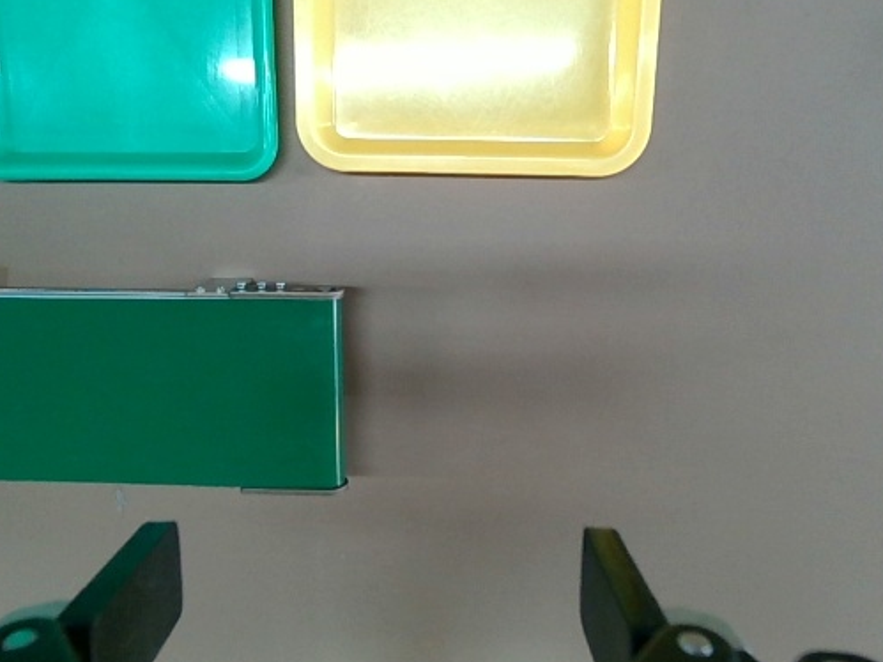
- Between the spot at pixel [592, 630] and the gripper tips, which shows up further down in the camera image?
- the spot at pixel [592, 630]
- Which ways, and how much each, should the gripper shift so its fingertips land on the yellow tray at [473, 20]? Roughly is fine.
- right 5 centimetres, up 23 centimetres, forward 39 centimetres
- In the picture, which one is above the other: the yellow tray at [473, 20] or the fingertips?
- the yellow tray at [473, 20]
